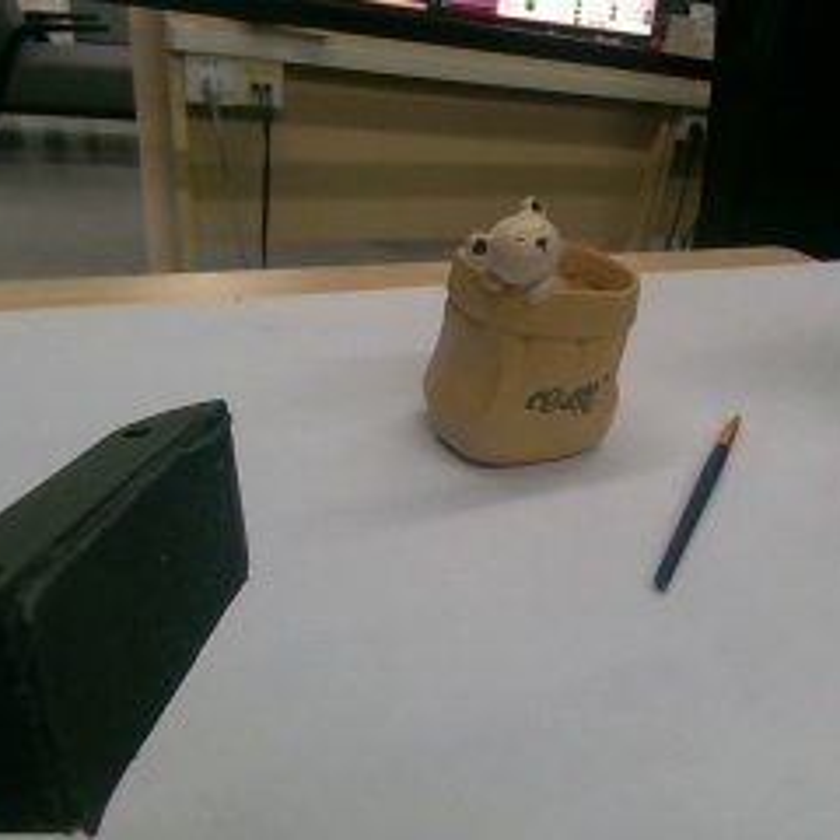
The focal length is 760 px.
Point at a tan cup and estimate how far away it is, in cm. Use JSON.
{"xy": [526, 358], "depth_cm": 28.9}
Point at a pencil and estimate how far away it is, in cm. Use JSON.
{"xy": [712, 470], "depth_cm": 32.9}
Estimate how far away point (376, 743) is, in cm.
19.2
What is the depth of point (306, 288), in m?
0.510
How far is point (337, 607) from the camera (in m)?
0.232
